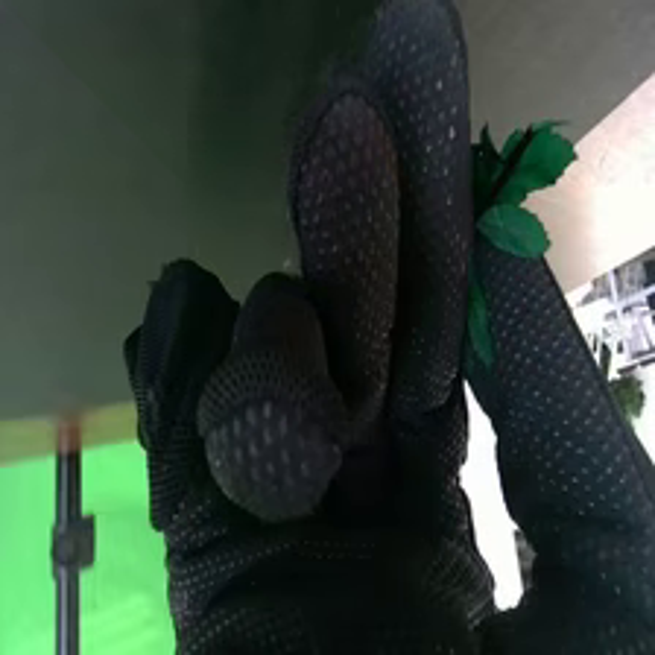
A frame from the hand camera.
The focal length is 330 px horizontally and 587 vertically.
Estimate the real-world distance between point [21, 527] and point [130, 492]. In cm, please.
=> 25.6
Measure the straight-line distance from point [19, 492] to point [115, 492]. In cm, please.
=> 22.7
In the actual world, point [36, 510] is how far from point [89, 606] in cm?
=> 21.3
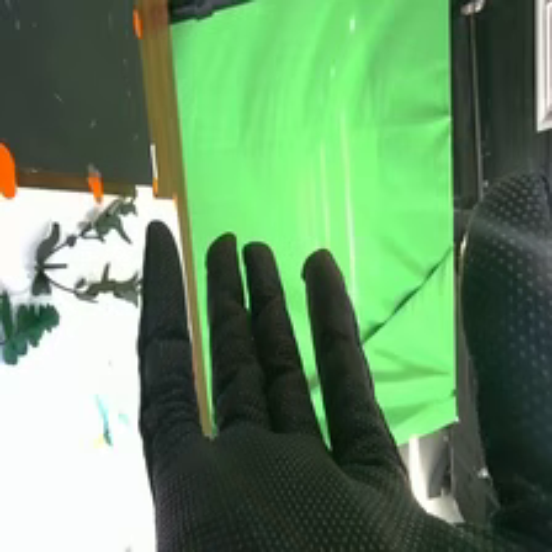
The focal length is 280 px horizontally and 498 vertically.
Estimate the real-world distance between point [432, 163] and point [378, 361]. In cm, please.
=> 60.4
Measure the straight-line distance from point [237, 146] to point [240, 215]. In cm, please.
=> 18.1
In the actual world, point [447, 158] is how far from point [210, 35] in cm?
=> 117.8
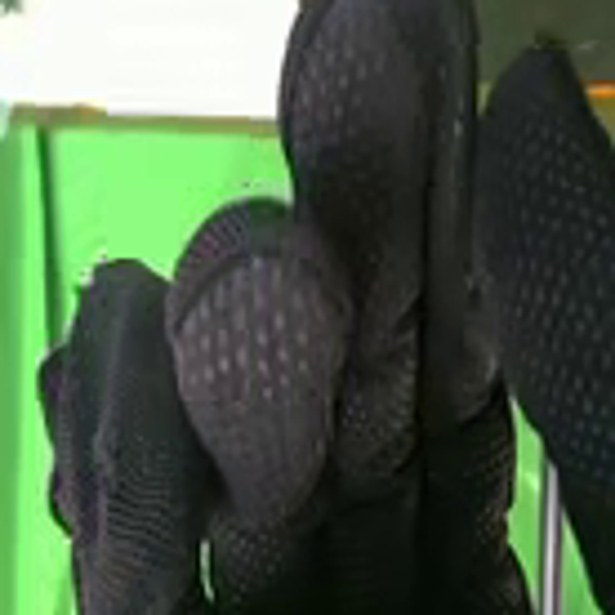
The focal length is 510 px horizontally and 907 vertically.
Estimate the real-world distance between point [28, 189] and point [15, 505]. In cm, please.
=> 43.2
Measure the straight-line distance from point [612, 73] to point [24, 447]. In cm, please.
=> 132.4
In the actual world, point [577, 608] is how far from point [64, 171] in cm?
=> 139.7
